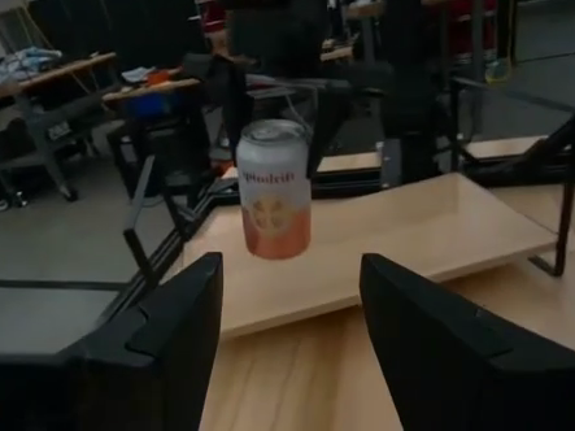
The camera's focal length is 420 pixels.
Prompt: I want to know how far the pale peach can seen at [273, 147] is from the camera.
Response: roughly 351 millimeters

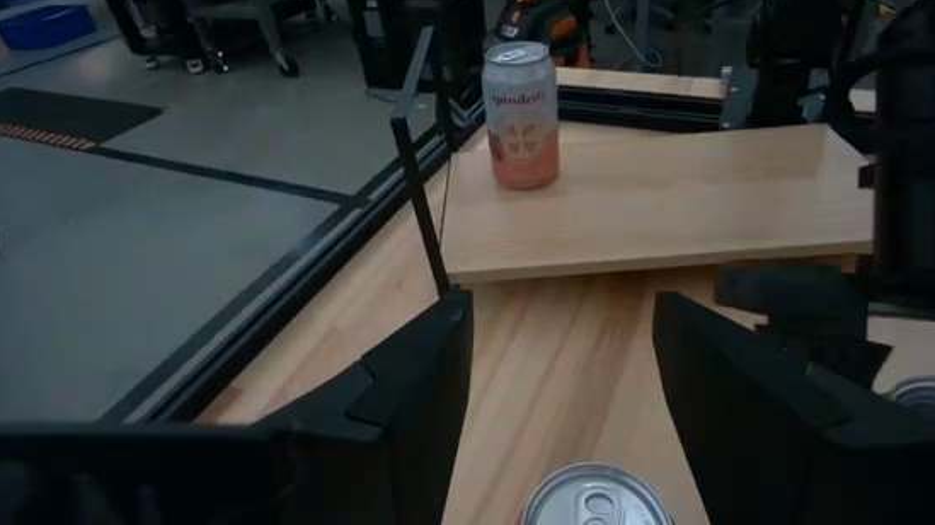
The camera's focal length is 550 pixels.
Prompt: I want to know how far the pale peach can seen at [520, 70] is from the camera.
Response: roughly 454 millimeters

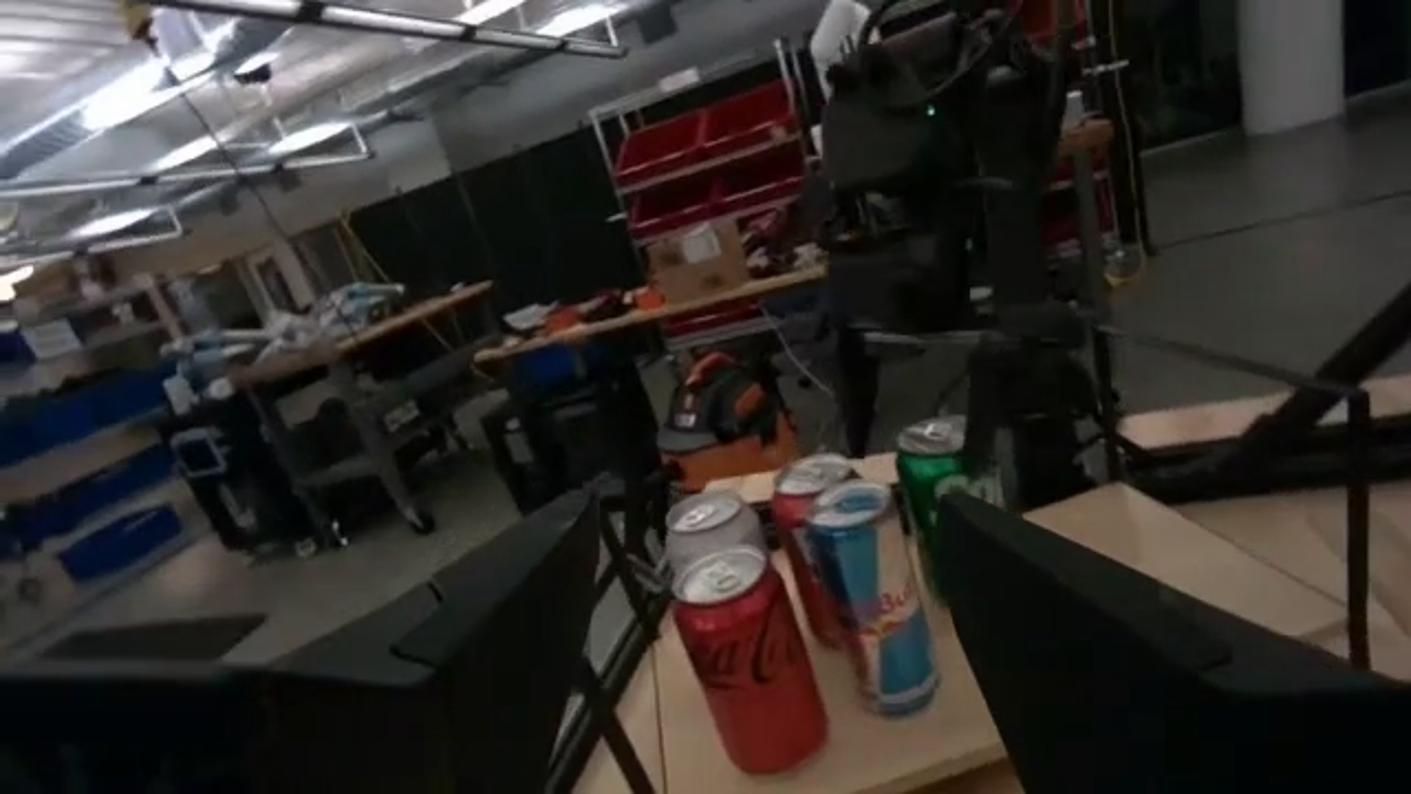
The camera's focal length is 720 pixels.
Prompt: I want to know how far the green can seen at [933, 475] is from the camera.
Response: roughly 459 millimeters

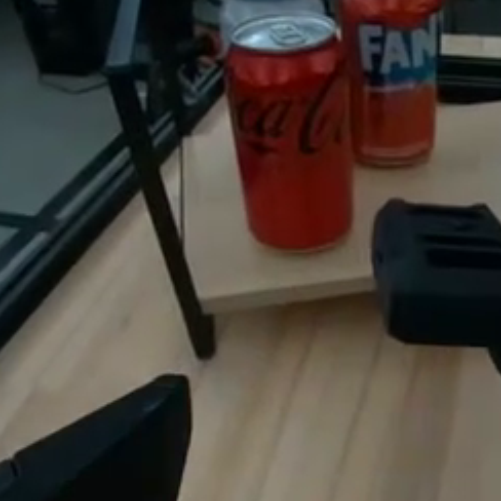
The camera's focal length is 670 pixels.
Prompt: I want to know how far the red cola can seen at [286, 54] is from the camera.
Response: roughly 319 millimeters

